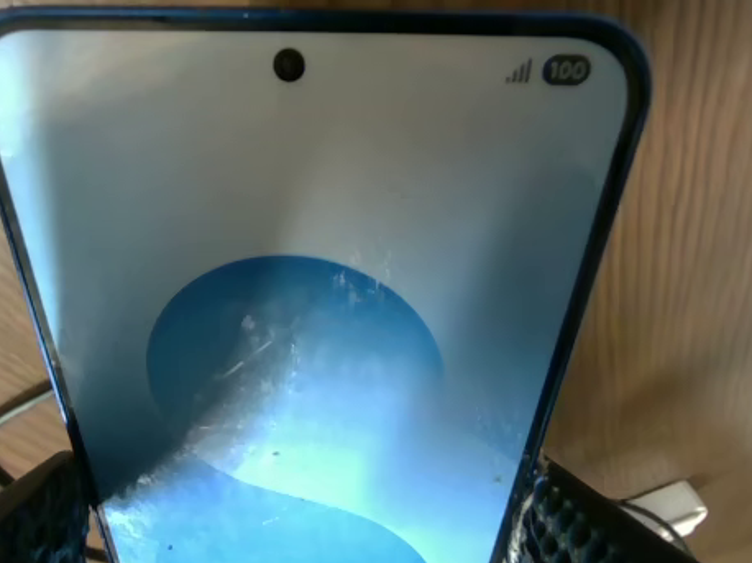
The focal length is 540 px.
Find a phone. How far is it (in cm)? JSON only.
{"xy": [302, 247], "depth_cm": 6.6}
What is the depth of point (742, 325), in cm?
27.9
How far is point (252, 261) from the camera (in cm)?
6.7
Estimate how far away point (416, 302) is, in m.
0.069
